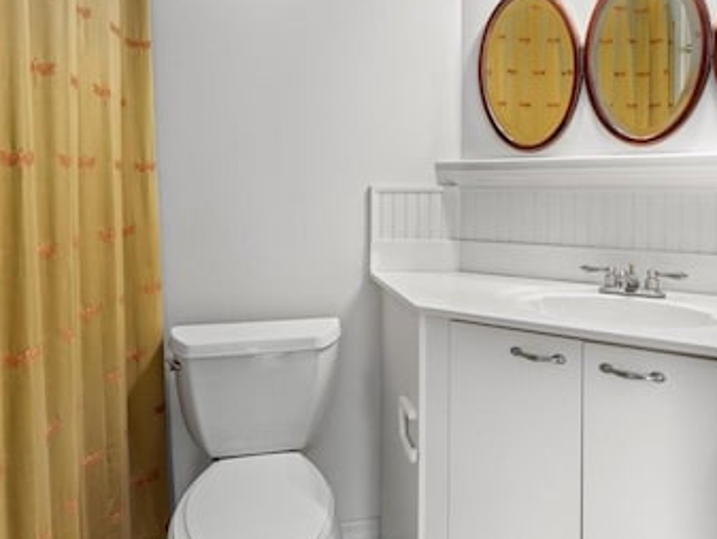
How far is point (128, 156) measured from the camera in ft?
5.71

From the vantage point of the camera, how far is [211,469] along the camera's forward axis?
1.60 meters

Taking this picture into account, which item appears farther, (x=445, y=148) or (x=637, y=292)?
(x=445, y=148)

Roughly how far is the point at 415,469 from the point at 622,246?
918 millimetres

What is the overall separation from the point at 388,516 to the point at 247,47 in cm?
156

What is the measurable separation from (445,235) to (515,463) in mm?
867

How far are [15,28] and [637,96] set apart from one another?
161 centimetres

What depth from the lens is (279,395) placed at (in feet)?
5.53

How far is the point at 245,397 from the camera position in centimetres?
167

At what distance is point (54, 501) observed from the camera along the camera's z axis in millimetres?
1274

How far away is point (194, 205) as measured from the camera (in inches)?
74.3

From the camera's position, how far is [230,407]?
1.67m

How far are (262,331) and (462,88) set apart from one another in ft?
3.46

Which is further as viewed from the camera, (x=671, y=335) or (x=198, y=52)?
(x=198, y=52)

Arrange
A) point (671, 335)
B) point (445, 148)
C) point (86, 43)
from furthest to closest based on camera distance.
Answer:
1. point (445, 148)
2. point (86, 43)
3. point (671, 335)

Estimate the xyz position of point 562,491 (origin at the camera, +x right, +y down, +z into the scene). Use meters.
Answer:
(0.46, 0.48, 1.31)

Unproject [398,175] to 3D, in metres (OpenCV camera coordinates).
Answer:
(0.14, -0.33, 1.96)

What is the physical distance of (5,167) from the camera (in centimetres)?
107

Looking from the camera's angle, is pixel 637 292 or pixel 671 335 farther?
pixel 637 292

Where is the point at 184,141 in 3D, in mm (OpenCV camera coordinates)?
(-557, -418, 1854)

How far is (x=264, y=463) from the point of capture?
163 cm

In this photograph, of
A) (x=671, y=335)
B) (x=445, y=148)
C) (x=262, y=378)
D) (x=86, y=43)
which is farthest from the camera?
(x=445, y=148)

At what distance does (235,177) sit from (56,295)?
77 centimetres
